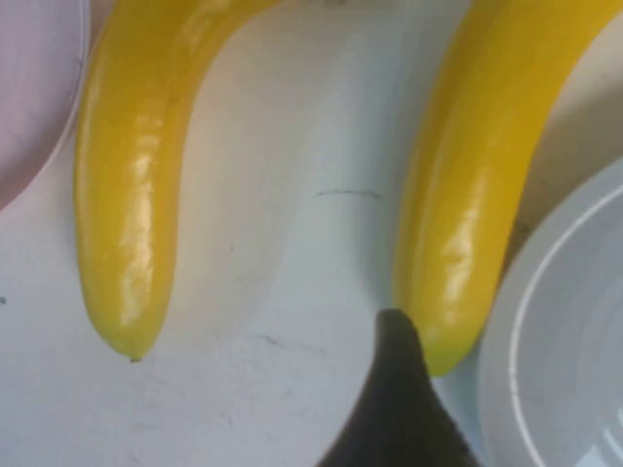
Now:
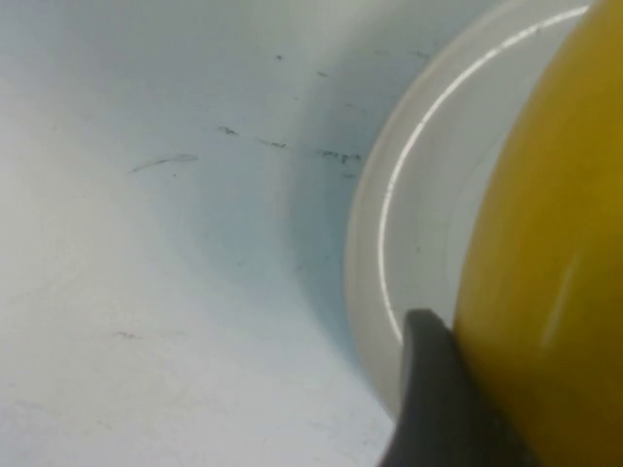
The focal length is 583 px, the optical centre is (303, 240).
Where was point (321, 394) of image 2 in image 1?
hidden
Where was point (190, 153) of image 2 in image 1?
[379, 187]
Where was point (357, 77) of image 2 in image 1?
[552, 157]
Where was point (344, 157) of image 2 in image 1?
[518, 223]
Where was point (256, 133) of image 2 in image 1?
hidden
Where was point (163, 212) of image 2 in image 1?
[339, 232]
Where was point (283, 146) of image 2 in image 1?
hidden
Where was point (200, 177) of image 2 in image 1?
[381, 210]
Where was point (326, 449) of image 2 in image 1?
out of view
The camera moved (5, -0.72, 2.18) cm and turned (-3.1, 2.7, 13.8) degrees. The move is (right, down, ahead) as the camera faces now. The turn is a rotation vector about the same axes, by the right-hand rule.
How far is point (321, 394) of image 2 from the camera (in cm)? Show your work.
Match in image 1: hidden, so can't triangulate
Estimated depth ≈ 22.3 cm
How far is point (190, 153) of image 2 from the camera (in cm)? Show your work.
Match in image 1: (379, 187)
Lens distortion: small
Corrected for the turn = (379, 187) rotated by (3.1, -2.7, -13.8) degrees = (333, 142)
Parallax in x = 333 - 190 = 143 px
Pixels from centre = 333 - 303 = 30 px
Depth = (focal length × move right - pixels from centre × move ahead) / parallax = (583 × 5 - 30 × 2.18) / 143 = (2915 - 65.4) / 143 = 2849.6 / 143 = 19.9 cm
